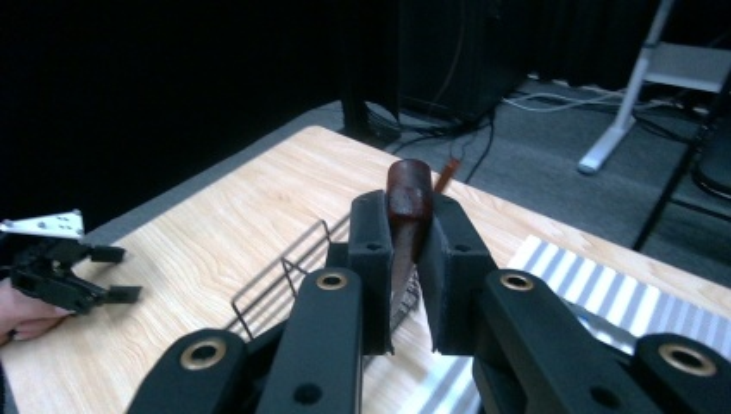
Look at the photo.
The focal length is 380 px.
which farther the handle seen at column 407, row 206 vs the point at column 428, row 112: The point at column 428, row 112
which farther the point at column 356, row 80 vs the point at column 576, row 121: The point at column 576, row 121
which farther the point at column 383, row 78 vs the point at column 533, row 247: The point at column 383, row 78
